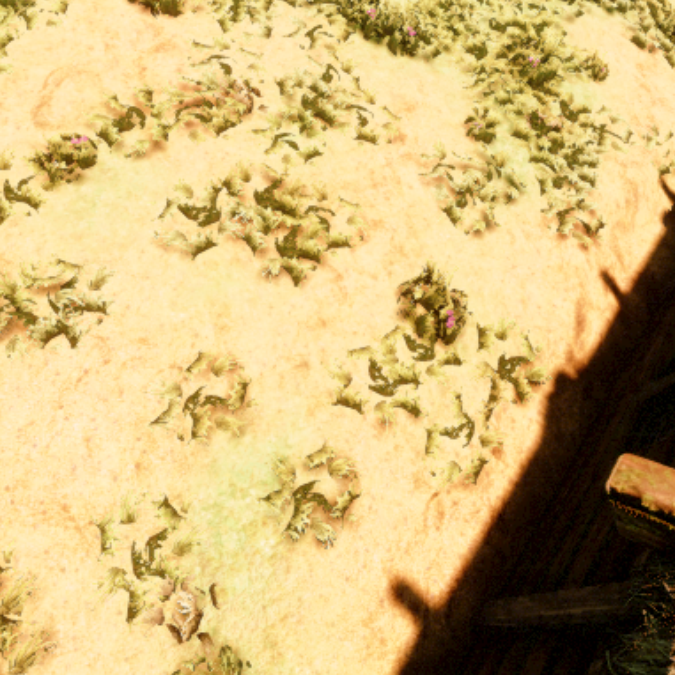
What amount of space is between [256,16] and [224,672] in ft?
21.1

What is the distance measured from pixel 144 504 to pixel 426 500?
2278mm

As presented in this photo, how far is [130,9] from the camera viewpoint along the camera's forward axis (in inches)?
244

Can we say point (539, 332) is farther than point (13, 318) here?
Yes

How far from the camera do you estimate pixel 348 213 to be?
225 inches

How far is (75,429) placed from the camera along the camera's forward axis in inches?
176

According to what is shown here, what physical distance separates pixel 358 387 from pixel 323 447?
2.04 ft

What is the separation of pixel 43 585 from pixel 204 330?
2.07 m

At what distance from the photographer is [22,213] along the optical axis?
5096mm

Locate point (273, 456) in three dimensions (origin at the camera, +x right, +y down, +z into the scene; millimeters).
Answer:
(-497, 913, 4724)

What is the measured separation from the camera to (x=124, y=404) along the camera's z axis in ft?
15.1

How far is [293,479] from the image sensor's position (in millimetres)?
4577

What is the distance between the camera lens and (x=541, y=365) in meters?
5.76

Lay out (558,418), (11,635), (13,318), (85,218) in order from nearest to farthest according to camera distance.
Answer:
1. (11,635)
2. (13,318)
3. (85,218)
4. (558,418)

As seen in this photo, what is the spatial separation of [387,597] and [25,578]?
8.51ft

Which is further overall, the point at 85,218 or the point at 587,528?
the point at 85,218

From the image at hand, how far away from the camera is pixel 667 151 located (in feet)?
23.9

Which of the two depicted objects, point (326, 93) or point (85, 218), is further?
point (326, 93)

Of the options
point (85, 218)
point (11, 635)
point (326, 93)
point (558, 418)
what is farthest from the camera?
point (326, 93)

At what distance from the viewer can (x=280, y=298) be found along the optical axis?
5234mm

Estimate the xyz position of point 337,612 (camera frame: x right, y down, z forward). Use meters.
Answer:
(0.02, 2.04, 4.62)

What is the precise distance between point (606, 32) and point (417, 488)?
7364 mm

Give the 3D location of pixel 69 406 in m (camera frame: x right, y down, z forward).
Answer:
(-2.02, 0.49, 4.51)
